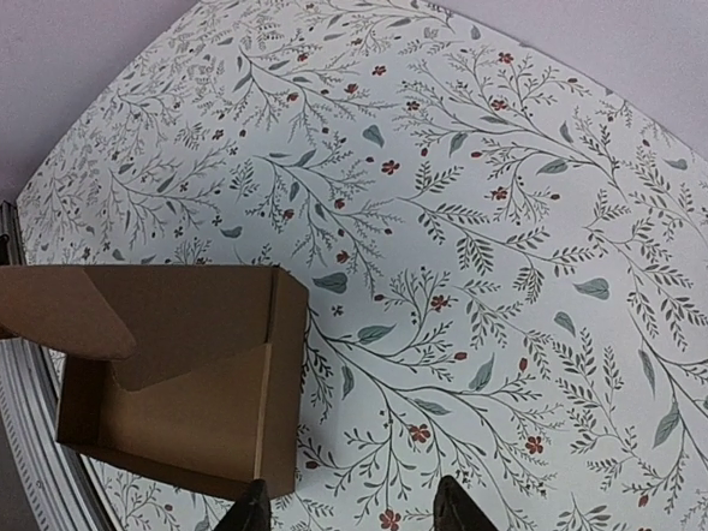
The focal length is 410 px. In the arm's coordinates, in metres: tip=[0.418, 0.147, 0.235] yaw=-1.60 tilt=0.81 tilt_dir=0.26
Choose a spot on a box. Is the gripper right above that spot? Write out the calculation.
Box: pixel (215, 348)
Spot straight below the gripper: (435, 444)
Gap right in the image ≈ -0.113 m
Gap up in the image ≈ 0.063 m
Image right, in the arm's axes = (cos(yaw), sin(yaw)) = (cos(-1.60), sin(-1.60)) = (-0.029, -1.000)
Image up, in the arm's axes = (-sin(yaw), cos(yaw)) = (1.000, -0.029)
Move = gap right · image right + gap up · image up = -0.113 · (-0.029, -1.000) + 0.063 · (1.000, -0.029) = (0.066, 0.111) m
Target = tip + move = (0.418, 0.147) + (0.066, 0.111) = (0.484, 0.258) m
Distance to move = √(0.066² + 0.111²) = 0.129 m
Lined up (within 0.02 m)? 0.129 ≥ 0.02, so no
